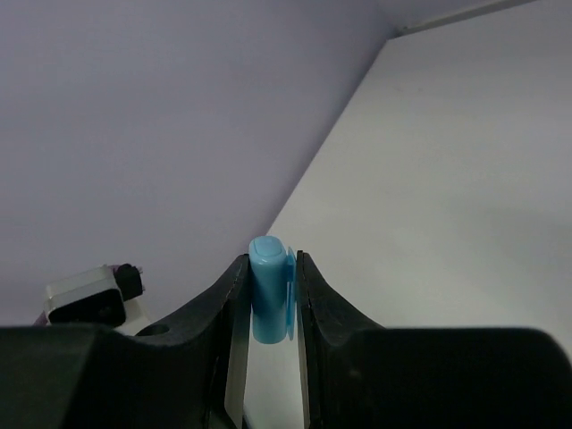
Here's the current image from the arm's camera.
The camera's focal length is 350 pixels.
Q1. I need to know: is point column 314, row 212 over 1 m from the camera? Write 1 for yes and 0 for no.
A1. 0

Q2. Of point column 529, row 105 and point column 18, row 114, which one is farther from the camera?
A2. Given point column 18, row 114 and point column 529, row 105, the farther one from the lens is point column 18, row 114.

Q3. Which of the two, point column 273, row 107 or point column 556, row 89, is further from the camera?
A3. Out of point column 273, row 107 and point column 556, row 89, the one further from the camera is point column 273, row 107.

Q4. Point column 449, row 274 is how far from the camera (metres)?
A4. The camera is separated from point column 449, row 274 by 0.372 m.

Q5. Give me the depth of point column 172, row 254. Measure in metres.
A5. In camera coordinates, point column 172, row 254 has a depth of 0.677 m.

